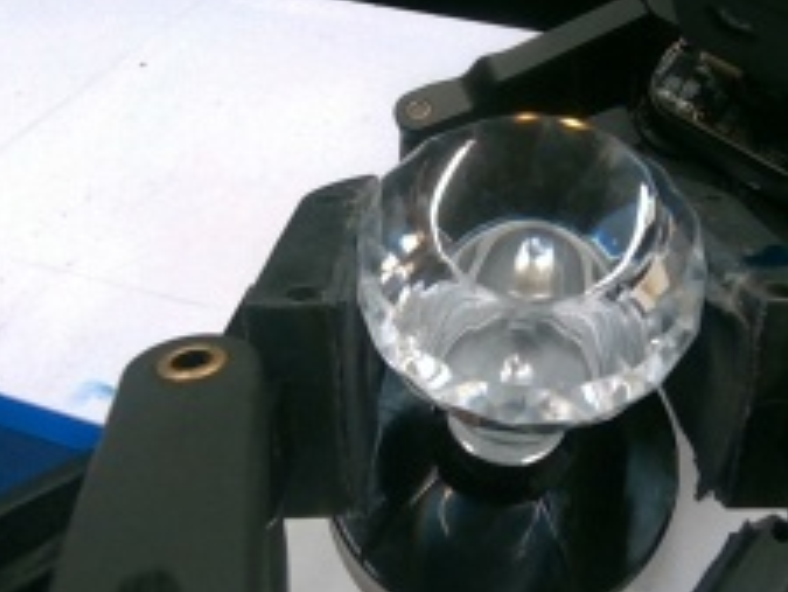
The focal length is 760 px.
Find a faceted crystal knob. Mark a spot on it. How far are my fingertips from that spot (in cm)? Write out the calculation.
Where the fingertips would meet: at (507, 258), depth ≈ 10.8 cm
Faceted crystal knob: at (530, 253), depth ≈ 8.1 cm
Ahead = object depth − fingertip depth = 8.1 − 10.8 = -2.7 cm
Right of the fingertips ≈ 0.1 cm
Down from the fingertips ≈ 0.1 cm
Distance = √(ahead² + right² + down²) = √((-2.7)² + 0.1² + 0.1²) = 2.7 cm
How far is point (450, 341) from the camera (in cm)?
8.2
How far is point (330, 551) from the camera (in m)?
0.213
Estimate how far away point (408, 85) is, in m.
0.411
